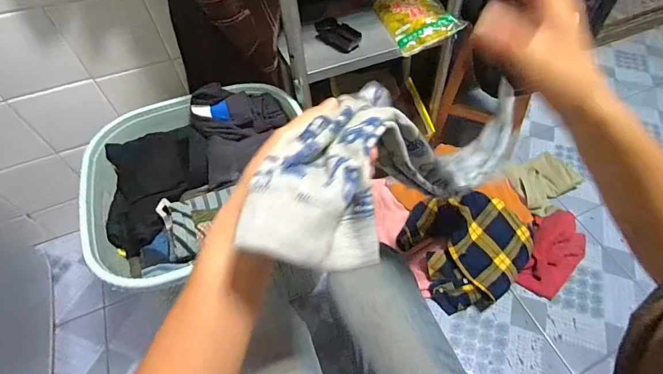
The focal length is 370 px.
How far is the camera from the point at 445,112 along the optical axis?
3.412ft

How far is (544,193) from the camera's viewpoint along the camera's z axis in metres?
1.017

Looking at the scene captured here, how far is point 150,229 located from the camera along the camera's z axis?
723mm

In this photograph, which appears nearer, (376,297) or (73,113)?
(376,297)

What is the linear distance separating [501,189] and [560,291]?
0.286 meters

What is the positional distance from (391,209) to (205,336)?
0.704 m

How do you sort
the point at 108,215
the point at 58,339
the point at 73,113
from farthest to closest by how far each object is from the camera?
the point at 73,113, the point at 58,339, the point at 108,215

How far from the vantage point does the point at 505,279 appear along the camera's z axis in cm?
84.4

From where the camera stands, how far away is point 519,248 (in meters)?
0.854

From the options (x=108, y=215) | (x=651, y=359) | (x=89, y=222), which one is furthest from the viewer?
(x=108, y=215)

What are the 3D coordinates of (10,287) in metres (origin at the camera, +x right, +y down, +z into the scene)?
(-0.681, 0.212, 0.873)

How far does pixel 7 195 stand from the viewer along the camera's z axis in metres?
0.896

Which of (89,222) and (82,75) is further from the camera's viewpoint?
(82,75)

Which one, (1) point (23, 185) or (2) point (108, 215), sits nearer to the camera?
(2) point (108, 215)

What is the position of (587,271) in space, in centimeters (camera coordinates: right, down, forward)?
(65.7, 21.8, 90.7)

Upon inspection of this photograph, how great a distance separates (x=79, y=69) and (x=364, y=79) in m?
0.635

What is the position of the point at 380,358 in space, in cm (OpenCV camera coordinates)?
(6.5, 22.1, 48.6)

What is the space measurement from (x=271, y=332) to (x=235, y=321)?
0.198m

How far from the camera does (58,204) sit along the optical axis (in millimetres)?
995

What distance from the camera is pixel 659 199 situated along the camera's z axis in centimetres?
28.5

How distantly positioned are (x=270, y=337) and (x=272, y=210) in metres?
0.290

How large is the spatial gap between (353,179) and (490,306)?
757 millimetres

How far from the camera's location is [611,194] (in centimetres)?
31.8
